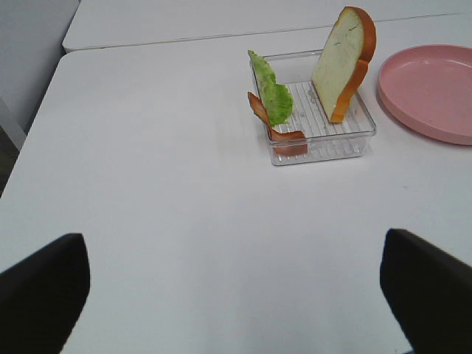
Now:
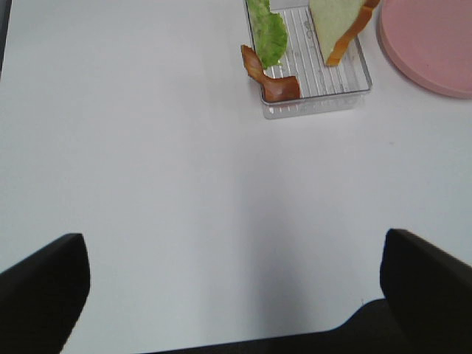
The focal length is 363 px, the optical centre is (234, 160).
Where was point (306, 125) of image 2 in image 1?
[315, 170]
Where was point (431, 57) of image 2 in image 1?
[431, 113]
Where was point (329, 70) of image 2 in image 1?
[334, 126]
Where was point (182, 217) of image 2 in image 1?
[184, 255]
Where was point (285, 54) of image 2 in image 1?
[291, 115]
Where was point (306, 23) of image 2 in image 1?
[309, 92]
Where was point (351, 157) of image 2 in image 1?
[364, 198]
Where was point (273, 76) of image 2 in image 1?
[281, 131]
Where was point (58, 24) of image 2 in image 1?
[90, 99]
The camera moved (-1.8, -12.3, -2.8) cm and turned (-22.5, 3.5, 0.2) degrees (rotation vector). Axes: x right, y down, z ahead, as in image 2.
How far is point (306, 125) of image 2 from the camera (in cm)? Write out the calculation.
Match in image 1: (315, 170)
Lens distortion: small
With the camera's turn undone = (315, 170) rotated by (22.5, -3.5, -0.2) degrees = (296, 22)
Shift in y = 22 - 125 = -103 px
Pixels from centre = 22 - 160 = -138 px
Depth = (focal length × move down - pixels from centre × move ahead) / shift = (363 × (-12.3) - (-138) × (-2.8)) / (-103) = (-4464.9 - 386.4) / (-103) = -4851.3 / (-103) = 47.1 cm
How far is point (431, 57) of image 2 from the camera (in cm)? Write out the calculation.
Match in image 1: (431, 113)
Lens distortion: small
With the camera's turn undone = (431, 113) rotated by (22.5, -3.5, -0.2) degrees = (428, -45)
Shift in y = -45 - 57 = -102 px
Pixels from centre = -45 - 160 = -205 px
Depth = (focal length × move down - pixels from centre × move ahead) / shift = (363 × (-12.3) - (-205) × (-2.8)) / (-102) = (-4464.9 - 574) / (-102) = -5038.9 / (-102) = 49.4 cm
